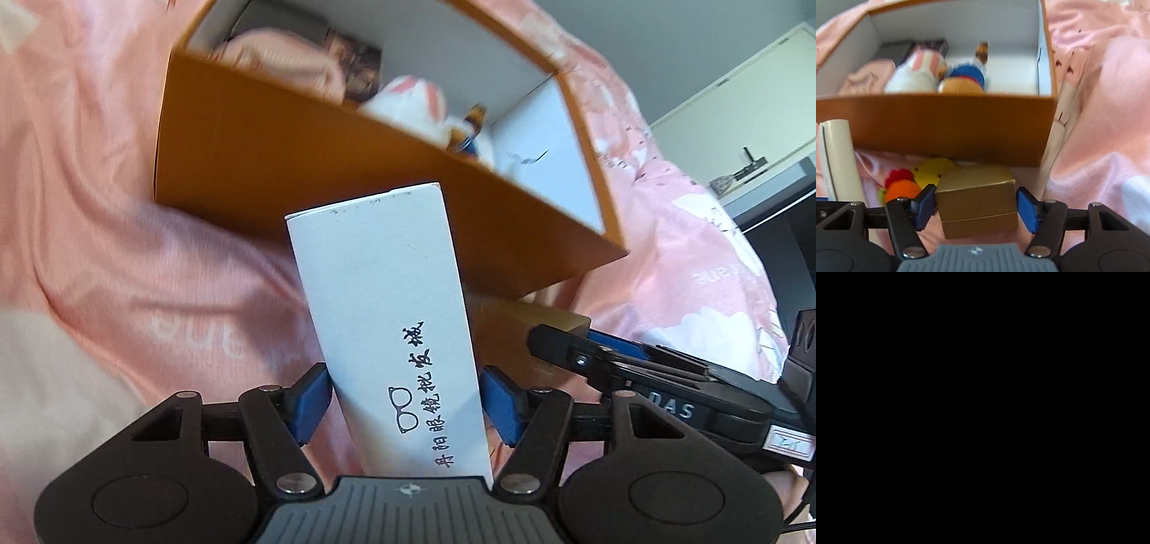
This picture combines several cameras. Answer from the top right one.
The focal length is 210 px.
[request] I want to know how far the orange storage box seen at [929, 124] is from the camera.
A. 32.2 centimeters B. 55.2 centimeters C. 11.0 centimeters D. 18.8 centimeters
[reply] D
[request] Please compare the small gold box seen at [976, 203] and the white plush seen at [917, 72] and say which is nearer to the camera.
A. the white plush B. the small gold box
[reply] B
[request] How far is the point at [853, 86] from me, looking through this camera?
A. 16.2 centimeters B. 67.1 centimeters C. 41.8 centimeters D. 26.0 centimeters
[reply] D
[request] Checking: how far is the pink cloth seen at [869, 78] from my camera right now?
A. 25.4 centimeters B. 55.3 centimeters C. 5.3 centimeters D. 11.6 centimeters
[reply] A
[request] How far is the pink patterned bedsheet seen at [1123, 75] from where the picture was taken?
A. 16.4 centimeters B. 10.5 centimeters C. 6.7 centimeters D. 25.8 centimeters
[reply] A
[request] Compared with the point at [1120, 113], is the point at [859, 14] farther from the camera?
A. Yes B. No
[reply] A
